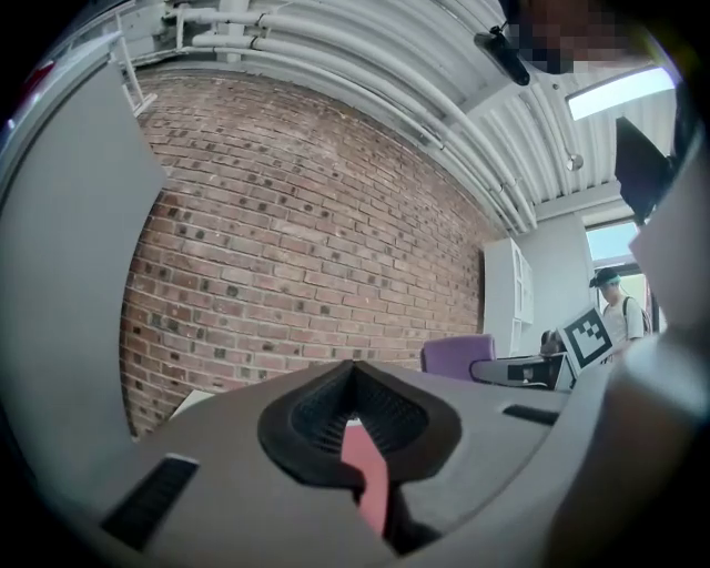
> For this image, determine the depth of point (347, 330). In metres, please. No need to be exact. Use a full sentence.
Seen from the camera, point (347, 330) lies at a depth of 0.72 m.
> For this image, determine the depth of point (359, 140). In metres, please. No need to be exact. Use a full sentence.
Seen from the camera, point (359, 140) lies at a depth of 0.86 m.
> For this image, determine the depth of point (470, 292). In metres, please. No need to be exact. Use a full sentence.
Seen from the camera, point (470, 292) lies at a depth of 1.21 m.
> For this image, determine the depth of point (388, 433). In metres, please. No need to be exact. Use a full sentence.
Seen from the camera, point (388, 433) lies at a depth of 0.07 m.
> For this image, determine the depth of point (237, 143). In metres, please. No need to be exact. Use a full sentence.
Seen from the camera, point (237, 143) lies at a depth of 0.55 m.
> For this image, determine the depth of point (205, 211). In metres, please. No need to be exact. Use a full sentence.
Seen from the camera, point (205, 211) lies at a depth of 0.50 m.
